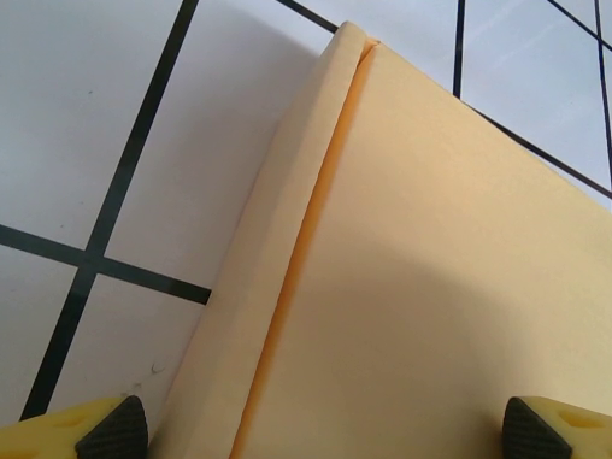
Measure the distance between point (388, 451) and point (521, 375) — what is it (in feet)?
0.122

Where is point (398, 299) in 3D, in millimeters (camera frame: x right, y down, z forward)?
(18, 13, 90)

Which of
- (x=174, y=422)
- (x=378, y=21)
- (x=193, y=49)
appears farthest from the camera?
(x=378, y=21)

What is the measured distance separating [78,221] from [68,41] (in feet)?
0.150

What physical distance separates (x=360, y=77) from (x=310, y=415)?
68mm

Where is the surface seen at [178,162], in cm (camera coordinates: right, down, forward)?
(-3.2, -1.7, 12.1)

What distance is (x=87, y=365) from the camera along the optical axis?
0.320ft

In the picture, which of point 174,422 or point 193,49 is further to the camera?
point 193,49

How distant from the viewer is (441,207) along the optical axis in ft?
0.330

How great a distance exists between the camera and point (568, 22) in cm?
24.7

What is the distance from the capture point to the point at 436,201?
0.101 meters

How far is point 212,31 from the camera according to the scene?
0.453 ft

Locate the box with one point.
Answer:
(451,304)

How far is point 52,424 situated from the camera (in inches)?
3.02

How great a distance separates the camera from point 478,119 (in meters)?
0.114

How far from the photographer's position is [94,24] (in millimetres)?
122

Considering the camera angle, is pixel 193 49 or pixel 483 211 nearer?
pixel 483 211

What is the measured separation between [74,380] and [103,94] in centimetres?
6.7
